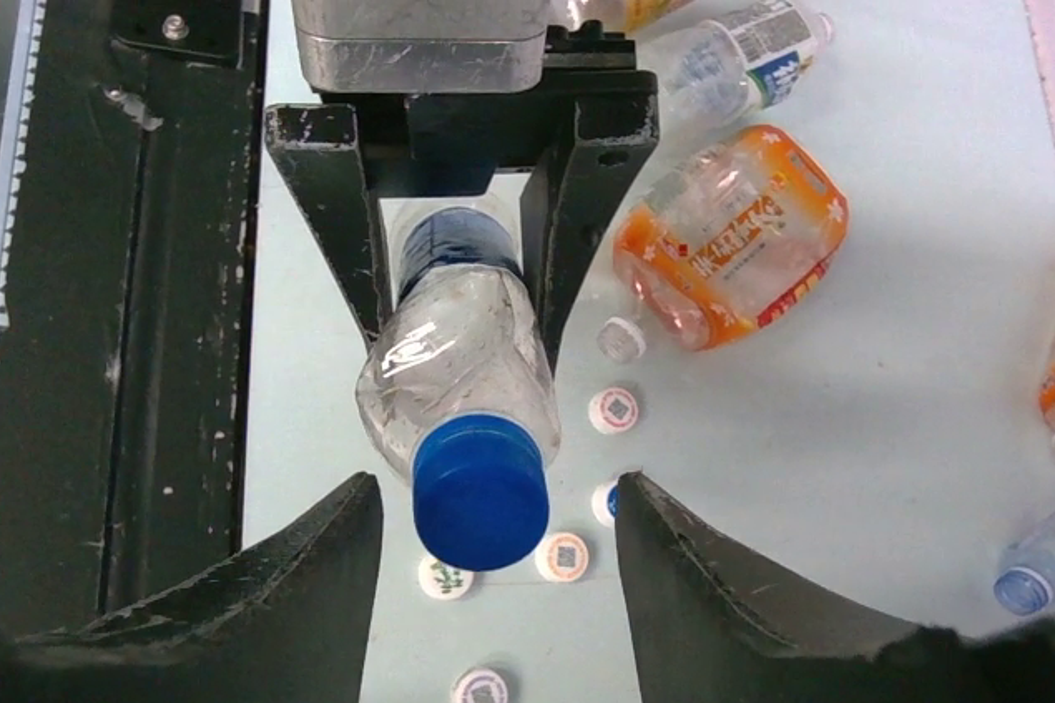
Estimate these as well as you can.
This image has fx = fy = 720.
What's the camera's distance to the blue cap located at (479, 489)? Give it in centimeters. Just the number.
14.9

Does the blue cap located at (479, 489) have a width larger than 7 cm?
No

